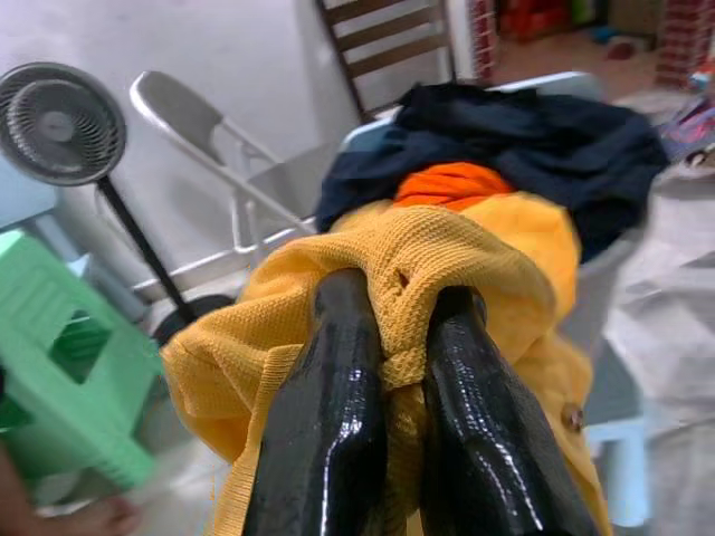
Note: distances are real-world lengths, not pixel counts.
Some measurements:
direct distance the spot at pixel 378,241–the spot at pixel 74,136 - 119.1 centimetres
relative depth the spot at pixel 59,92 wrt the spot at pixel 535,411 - 93.7 centimetres
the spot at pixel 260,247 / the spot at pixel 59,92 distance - 56.5 centimetres
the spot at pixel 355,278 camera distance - 8.6 centimetres
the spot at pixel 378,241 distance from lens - 8.5 centimetres
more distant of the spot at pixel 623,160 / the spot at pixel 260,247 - The spot at pixel 260,247
